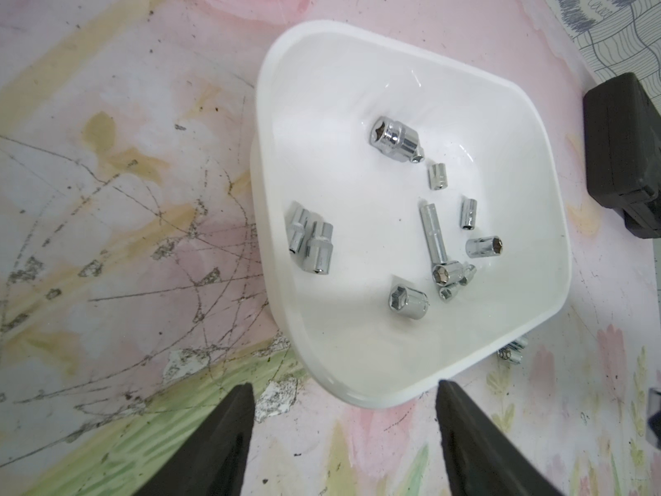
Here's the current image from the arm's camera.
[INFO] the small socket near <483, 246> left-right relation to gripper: right
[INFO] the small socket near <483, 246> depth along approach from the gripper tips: 162 millimeters
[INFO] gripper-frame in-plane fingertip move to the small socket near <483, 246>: right: 126 millimeters; down: 29 millimeters
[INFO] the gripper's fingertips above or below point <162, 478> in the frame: above
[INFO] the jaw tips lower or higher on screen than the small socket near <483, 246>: lower
